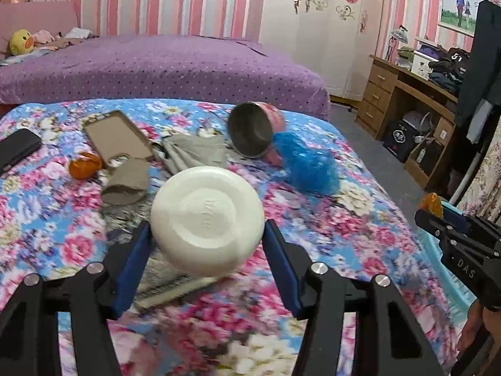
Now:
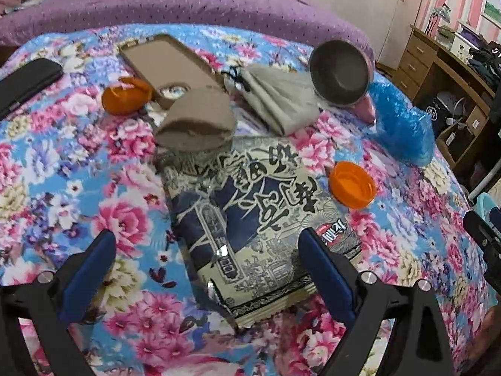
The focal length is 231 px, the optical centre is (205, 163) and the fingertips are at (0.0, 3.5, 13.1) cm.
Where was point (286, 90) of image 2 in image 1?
[197, 153]
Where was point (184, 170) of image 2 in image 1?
[117, 216]
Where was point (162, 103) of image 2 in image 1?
[109, 170]
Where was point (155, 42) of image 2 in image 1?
[110, 118]
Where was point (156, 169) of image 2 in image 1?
[101, 215]
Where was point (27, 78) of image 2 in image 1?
[14, 145]
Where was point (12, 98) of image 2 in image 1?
[5, 161]
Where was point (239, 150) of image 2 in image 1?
[153, 201]
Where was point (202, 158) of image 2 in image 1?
[128, 208]
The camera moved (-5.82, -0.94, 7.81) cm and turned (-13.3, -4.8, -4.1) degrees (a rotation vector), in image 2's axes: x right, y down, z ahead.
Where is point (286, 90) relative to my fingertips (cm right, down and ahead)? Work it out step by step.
Same point in image 1: (197, 153)
Lens distortion: too large to triangulate
Depth by eye: about 19.8 cm
Right of the camera: about 7.5 cm
Down from the camera: about -6.8 cm
From the fingertips = (right, down, depth) - fingertips = (7.5, -6.8, 19.8) - (0.0, 3.5, 13.1) = (7.5, -10.3, 6.7) cm
Between the fingers? no
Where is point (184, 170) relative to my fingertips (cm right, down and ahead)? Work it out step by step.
Same point in image 1: (117, 216)
Lens distortion: too large to triangulate
Depth by eye: about 14.7 cm
Right of the camera = (x - centre x) * depth / focal length = (184 - 205) * 14.7 / 231 = -1.3 cm
Down from the camera = (y - centre y) * depth / focal length = (170 - 163) * 14.7 / 231 = 0.4 cm
From the fingertips = (right, down, depth) - fingertips = (-1.3, 0.4, 14.7) - (0.0, 3.5, 13.1) = (-1.3, -3.1, 1.6) cm
Between the fingers? no
